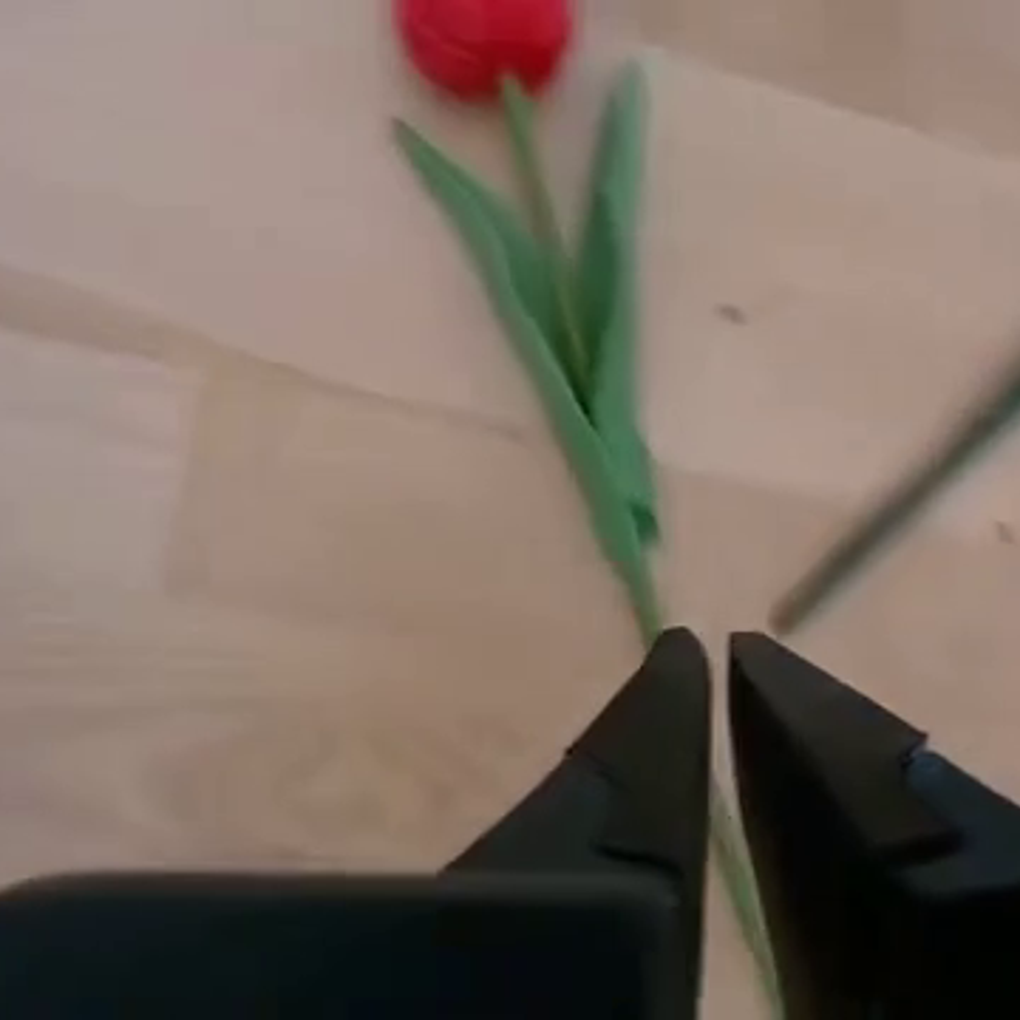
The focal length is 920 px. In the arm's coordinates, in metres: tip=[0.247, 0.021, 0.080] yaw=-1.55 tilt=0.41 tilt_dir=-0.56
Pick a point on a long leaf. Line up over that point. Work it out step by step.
Long leaf: pixel (451, 185)
Where the gripper would land: (577, 606)
Error right in the picture ≈ -0.026 m
Error up in the picture ≈ 0.089 m
Picture right, in the arm's axes = (cos(yaw), sin(yaw)) = (cos(-1.55), sin(-1.55)) = (0.021, -1.000)
Picture up, in the arm's axes = (-sin(yaw), cos(yaw)) = (1.000, 0.021)
Move = error right · picture right + error up · picture up = -0.026 · (0.021, -1.000) + 0.089 · (1.000, 0.021) = (0.088, 0.028) m
New position = tip + move = (0.247, 0.021) + (0.088, 0.028) = (0.335, 0.049) m
Length of the move = √(0.088² + 0.028²) = 0.092 m
Lined up already (within 0.02 m)? 0.092 ≥ 0.02, so no
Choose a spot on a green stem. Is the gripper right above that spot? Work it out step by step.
Green stem: pixel (576, 358)
Where the gripper would land: (577, 606)
Error right in the picture ≈ -0.001 m
Error up in the picture ≈ 0.052 m
Picture right, in the arm's axes = (cos(yaw), sin(yaw)) = (cos(-1.55), sin(-1.55)) = (0.021, -1.000)
Picture up, in the arm's axes = (-sin(yaw), cos(yaw)) = (1.000, 0.021)
Move = error right · picture right + error up · picture up = -0.001 · (0.021, -1.000) + 0.052 · (1.000, 0.021) = (0.052, 0.002) m
New position = tip + move = (0.247, 0.021) + (0.052, 0.002) = (0.299, 0.023) m
Length of the move = √(0.052² + 0.002²) = 0.052 m
Lined up (within 0.02 m)? 0.052 ≥ 0.02, so no
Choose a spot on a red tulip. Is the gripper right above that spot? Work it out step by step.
Red tulip: pixel (477, 41)
Where the gripper would land: (577, 606)
Error right in the picture ≈ -0.022 m
Error up in the picture ≈ 0.115 m
Picture right, in the arm's axes = (cos(yaw), sin(yaw)) = (cos(-1.55), sin(-1.55)) = (0.021, -1.000)
Picture up, in the arm's axes = (-sin(yaw), cos(yaw)) = (1.000, 0.021)
Move = error right · picture right + error up · picture up = -0.022 · (0.021, -1.000) + 0.115 · (1.000, 0.021) = (0.115, 0.024) m
New position = tip + move = (0.247, 0.021) + (0.115, 0.024) = (0.362, 0.045) m
Length of the move = √(0.115² + 0.024²) = 0.117 m
Lined up (within 0.02 m)? 0.117 ≥ 0.02, so no
